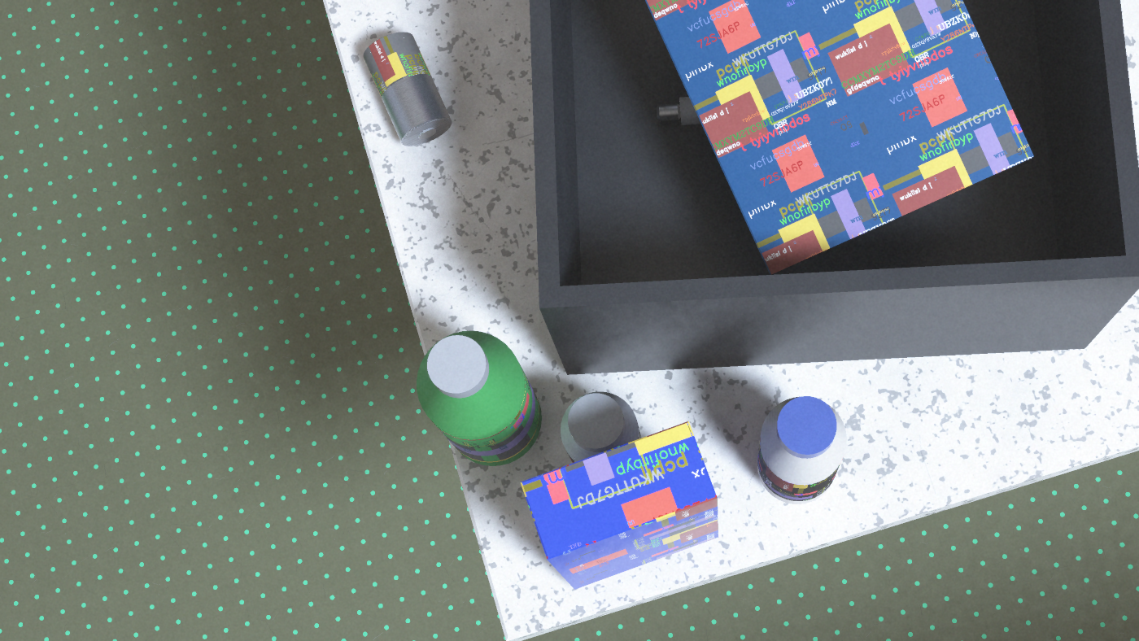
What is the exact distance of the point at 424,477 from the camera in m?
1.825

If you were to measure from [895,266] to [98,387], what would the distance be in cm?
102.9

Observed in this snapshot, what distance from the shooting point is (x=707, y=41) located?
1.002m

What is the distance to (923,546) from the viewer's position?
1.771 m

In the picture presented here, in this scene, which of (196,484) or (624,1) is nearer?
(624,1)

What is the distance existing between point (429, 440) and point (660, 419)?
30.45 inches

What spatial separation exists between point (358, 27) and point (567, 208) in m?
0.225

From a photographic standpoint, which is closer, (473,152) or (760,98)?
(760,98)

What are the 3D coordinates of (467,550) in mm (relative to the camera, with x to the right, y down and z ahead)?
(-99, 223, 1805)

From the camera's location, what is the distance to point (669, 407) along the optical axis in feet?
3.566

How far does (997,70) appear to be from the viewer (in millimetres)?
1114

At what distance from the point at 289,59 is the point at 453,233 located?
34.30 inches

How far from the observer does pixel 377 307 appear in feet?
6.127

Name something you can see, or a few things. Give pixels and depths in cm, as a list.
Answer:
- bottle (597,425): 99.4 cm
- battery (407,89): 110.9 cm

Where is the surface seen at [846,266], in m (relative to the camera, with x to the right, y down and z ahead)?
(0.163, -0.032, 1.094)

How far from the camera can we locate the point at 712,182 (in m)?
1.112

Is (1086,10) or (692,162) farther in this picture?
(692,162)

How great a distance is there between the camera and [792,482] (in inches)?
38.88
